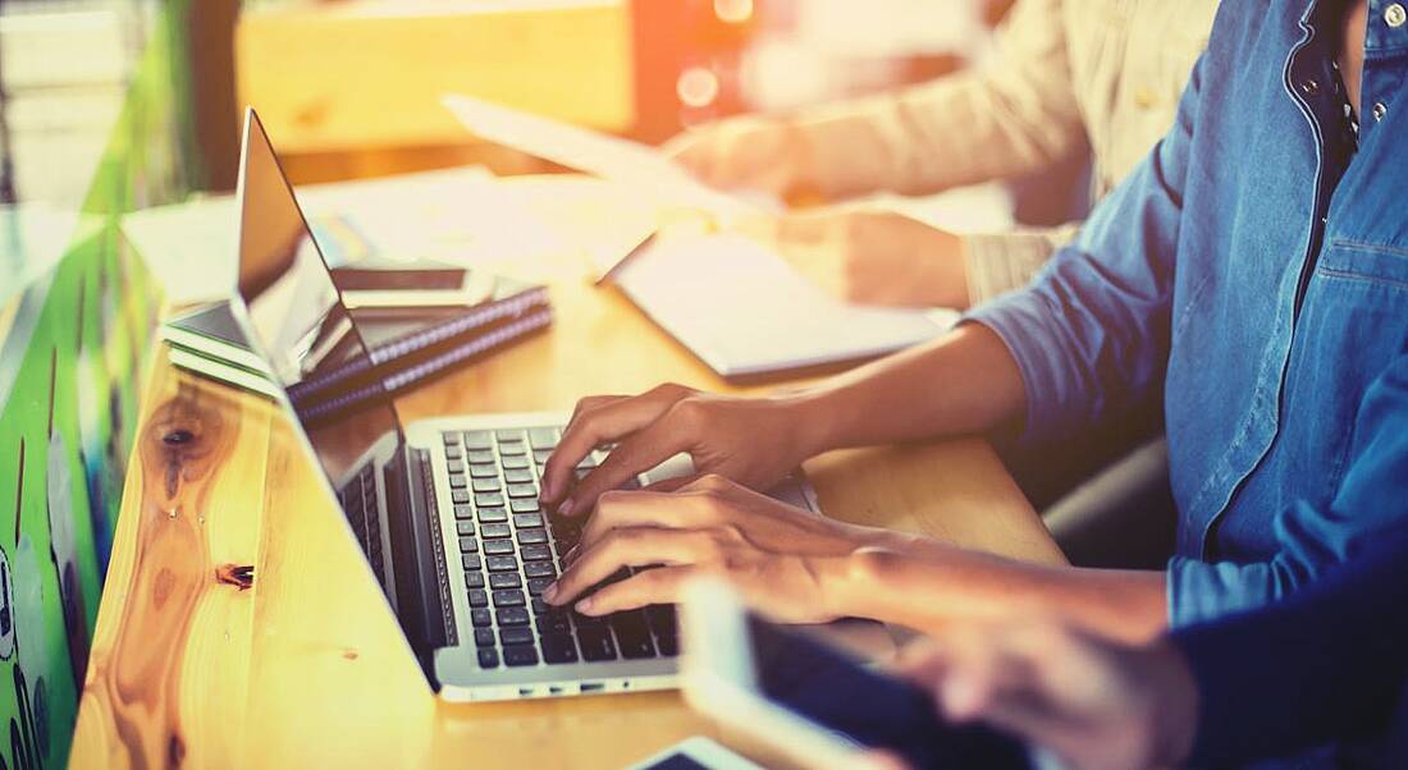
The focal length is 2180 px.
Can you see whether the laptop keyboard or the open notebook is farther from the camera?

The open notebook

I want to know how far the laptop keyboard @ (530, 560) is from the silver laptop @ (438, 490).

0.11 meters

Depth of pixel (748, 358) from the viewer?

1.51 meters

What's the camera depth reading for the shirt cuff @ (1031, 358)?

1.45 meters

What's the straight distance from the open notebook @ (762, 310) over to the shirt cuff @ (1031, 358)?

0.24 meters

